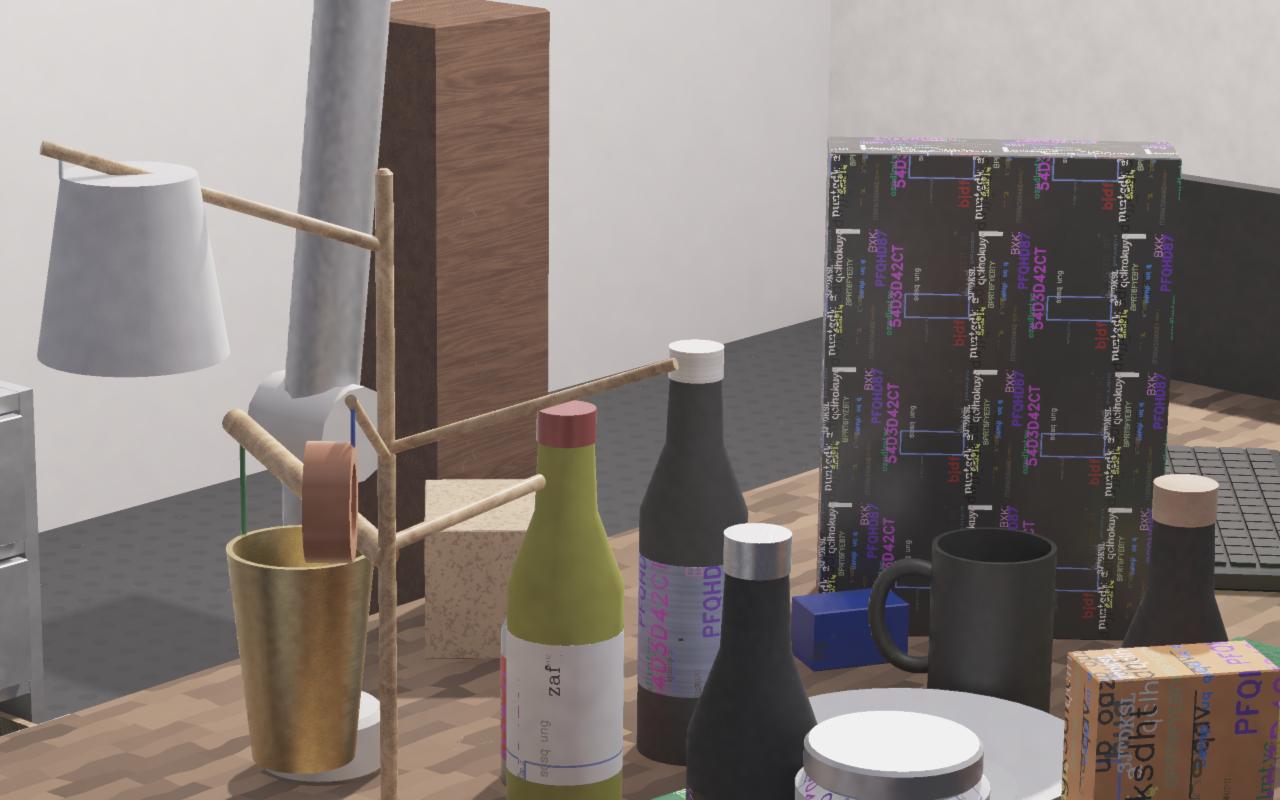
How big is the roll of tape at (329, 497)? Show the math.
True size ≈ 4.9 cm
Edges: (329, 441), (329, 562)
Size in pixels = 562 - 441 = 121 px
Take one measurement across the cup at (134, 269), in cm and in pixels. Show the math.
True size ≈ 7.1 cm
Edges: (48, 269), (214, 269)
Size in pixels = 214 - 48 = 166 px
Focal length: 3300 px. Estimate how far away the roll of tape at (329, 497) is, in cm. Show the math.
Depth = focal length * true size / size in pixels = 3300 * 4.9 / 121 = 133.6 cm
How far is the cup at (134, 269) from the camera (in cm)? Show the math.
Depth = focal length * true size / size in pixels = 3300 * 7.1 / 166 = 141.1 cm
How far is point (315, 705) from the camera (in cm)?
160.0
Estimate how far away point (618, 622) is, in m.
1.677
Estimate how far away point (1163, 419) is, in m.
1.998
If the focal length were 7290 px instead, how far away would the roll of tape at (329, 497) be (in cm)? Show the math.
Depth = focal length * true size / size in pixels = 7290 * 4.9 / 121 = 295.2 cm
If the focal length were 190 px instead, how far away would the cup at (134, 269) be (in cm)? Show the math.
Depth = focal length * true size / size in pixels = 190 * 7.1 / 166 = 8.1 cm
